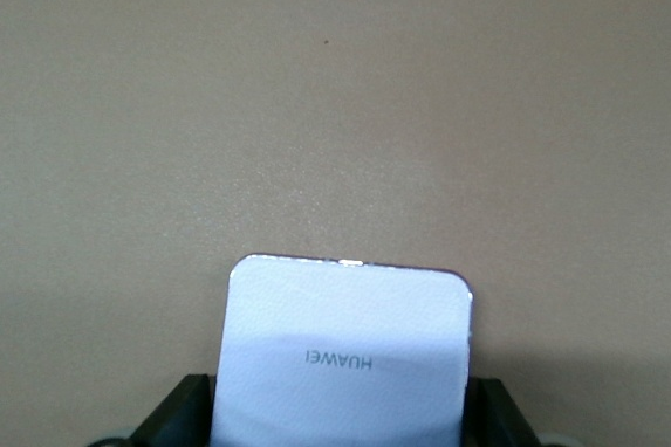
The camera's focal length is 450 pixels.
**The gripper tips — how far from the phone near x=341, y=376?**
Around 3.3 cm to the phone near x=341, y=376.

